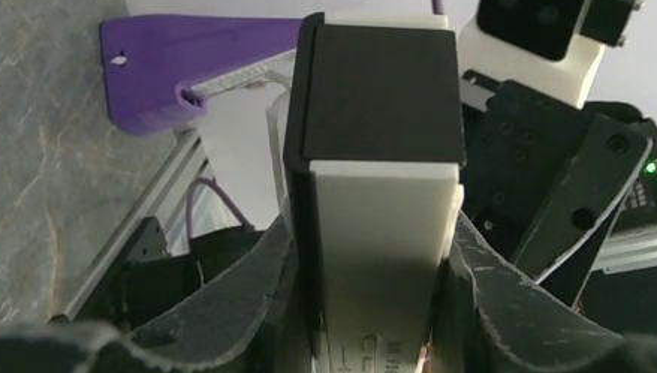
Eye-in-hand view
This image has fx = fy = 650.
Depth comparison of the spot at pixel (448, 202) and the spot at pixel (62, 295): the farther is the spot at pixel (62, 295).
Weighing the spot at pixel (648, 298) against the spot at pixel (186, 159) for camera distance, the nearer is the spot at pixel (186, 159).
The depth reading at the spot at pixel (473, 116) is 26.1 cm.
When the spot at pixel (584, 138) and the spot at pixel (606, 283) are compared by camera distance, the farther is the spot at pixel (606, 283).
